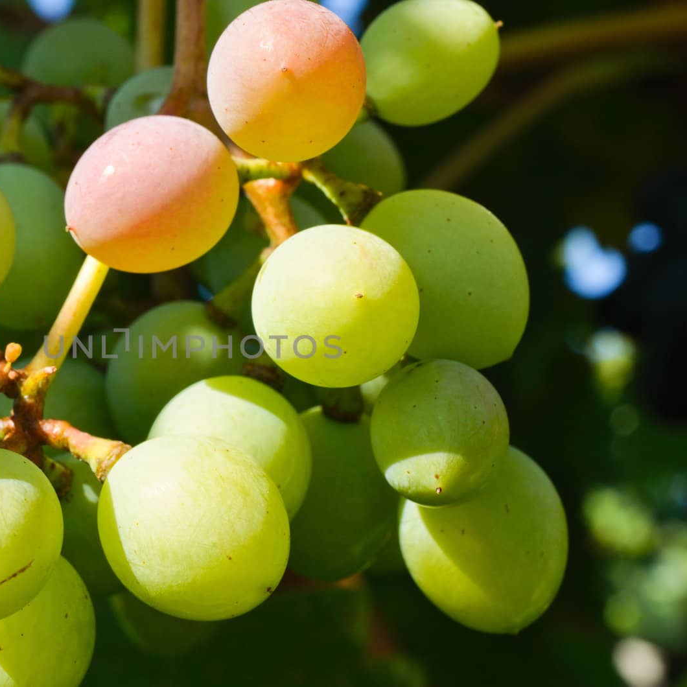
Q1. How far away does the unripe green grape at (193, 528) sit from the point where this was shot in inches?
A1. 5.2 inches

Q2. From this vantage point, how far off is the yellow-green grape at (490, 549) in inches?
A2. 6.0 inches

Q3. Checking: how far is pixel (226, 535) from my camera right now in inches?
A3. 5.2 inches

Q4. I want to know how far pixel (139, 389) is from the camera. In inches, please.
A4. 6.4 inches

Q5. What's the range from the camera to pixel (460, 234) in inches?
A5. 5.9 inches

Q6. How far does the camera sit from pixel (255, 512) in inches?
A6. 5.3 inches

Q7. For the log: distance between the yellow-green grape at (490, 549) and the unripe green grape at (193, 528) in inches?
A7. 1.5 inches

